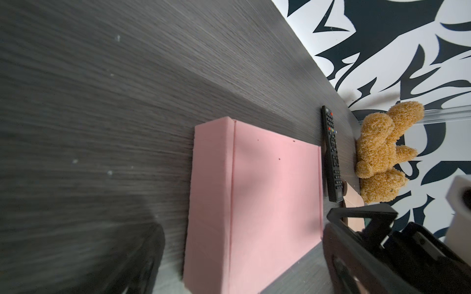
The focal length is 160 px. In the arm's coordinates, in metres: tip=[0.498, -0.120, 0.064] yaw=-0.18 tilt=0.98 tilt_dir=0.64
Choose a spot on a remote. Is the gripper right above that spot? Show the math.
Remote: pixel (332, 155)
Spot straight below the gripper: (237, 234)
Error right in the image ≈ 0.274 m
Error up in the image ≈ 0.063 m
Image right, in the arm's axes = (cos(yaw), sin(yaw)) = (cos(-0.18), sin(-0.18)) = (0.984, -0.179)
Image up, in the arm's axes = (-sin(yaw), cos(yaw)) = (0.179, 0.984)
Move = error right × image right + error up × image up = 0.274 × (0.984, -0.179) + 0.063 × (0.179, 0.984) = (0.281, 0.013) m
Target = tip + move = (0.498, -0.120) + (0.281, 0.013) = (0.779, -0.107) m
Distance to move = √(0.281² + 0.013²) = 0.281 m
Lined up (within 0.02 m)? 0.281 ≥ 0.02, so no
